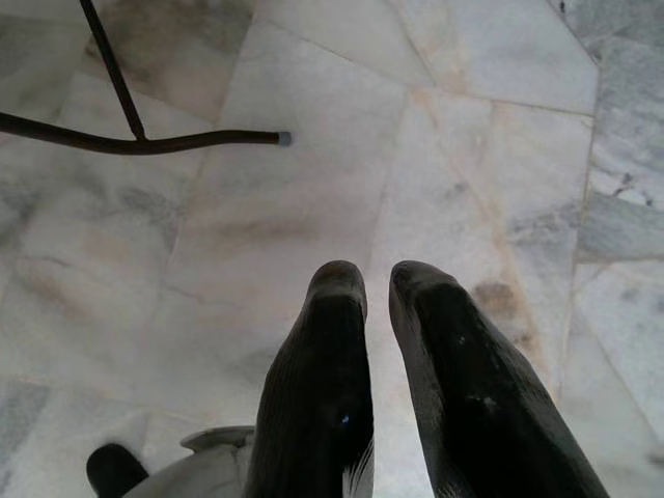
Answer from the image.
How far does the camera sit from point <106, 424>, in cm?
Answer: 67.3 centimetres
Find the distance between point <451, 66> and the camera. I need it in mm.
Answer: 774 millimetres
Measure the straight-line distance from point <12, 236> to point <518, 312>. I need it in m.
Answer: 0.912 metres
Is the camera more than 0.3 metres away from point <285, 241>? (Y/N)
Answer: Y
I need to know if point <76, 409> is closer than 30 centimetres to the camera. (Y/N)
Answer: N
